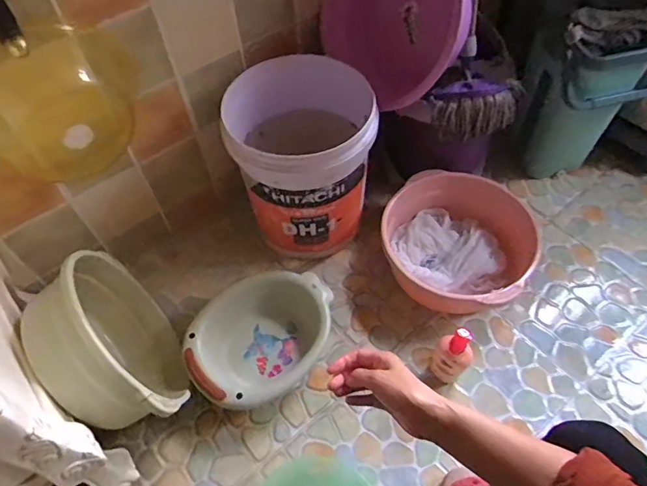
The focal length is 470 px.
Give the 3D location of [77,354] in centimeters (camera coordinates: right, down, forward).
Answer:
(-37.2, 16.8, 71.6)

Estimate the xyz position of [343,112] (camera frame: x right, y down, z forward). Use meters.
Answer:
(0.044, -0.288, 1.042)

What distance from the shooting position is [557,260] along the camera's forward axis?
44.81 inches

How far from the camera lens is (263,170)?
0.89 metres

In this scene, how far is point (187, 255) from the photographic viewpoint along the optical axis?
3.724 feet

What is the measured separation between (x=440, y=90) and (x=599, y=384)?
27.16 inches

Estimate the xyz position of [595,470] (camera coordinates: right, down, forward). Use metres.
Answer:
(0.244, 0.203, 0.423)

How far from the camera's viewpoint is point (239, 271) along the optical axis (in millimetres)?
1176

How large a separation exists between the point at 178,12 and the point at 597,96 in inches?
33.67

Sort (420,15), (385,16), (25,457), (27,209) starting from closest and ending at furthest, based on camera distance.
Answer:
(25,457)
(27,209)
(420,15)
(385,16)

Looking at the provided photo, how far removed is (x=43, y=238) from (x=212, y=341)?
404mm

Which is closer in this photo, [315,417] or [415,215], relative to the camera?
[315,417]

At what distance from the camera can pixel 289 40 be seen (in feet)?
3.40

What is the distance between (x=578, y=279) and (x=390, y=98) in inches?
24.34

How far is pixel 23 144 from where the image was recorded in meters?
0.79

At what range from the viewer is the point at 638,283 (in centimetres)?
110.7

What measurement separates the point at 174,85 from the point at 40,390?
59.4cm

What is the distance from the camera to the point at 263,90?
1102 mm

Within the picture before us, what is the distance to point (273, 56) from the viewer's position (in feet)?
3.44

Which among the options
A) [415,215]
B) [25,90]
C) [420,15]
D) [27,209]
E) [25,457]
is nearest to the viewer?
[25,457]

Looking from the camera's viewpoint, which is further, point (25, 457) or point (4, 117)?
point (4, 117)

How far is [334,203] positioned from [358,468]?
20.12 inches

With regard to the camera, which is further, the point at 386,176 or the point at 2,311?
the point at 386,176
